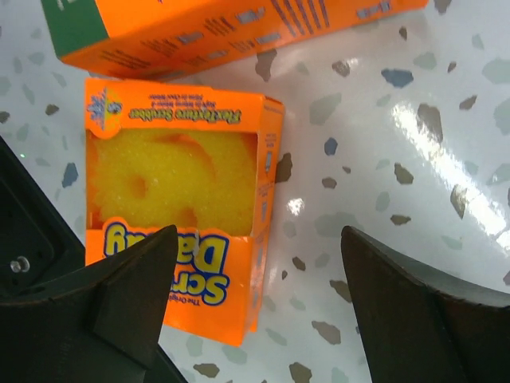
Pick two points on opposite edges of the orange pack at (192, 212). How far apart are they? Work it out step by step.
Real span: about 10.6 cm
Opposite edges: (87, 199), (269, 222)
Span in the image = sqrt((269 - 87)^2 + (222 - 199)^2) = 183 px
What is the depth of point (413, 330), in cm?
7.8
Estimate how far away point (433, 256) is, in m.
0.172
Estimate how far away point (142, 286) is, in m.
0.105
